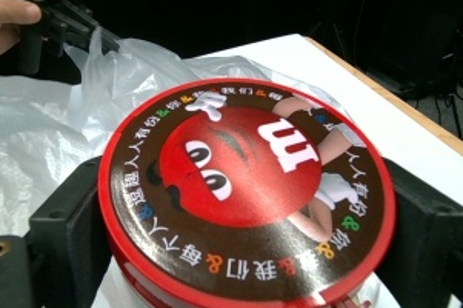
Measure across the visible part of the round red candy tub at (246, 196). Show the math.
Physical size ~ 6.4 cm
Edge pixels: (102, 205), (393, 205)
Size in the image = 393 - 102 = 291 px
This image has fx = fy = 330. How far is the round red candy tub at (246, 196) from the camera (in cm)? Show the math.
Depth = focal length * physical size / size in the image = 330 * 6.4 / 291 = 7.3 cm
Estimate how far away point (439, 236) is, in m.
0.068
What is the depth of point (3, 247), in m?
0.063
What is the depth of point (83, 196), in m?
0.075
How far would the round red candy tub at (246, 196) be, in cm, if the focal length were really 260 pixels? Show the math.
Depth = focal length * physical size / size in the image = 260 * 6.4 / 291 = 5.7 cm
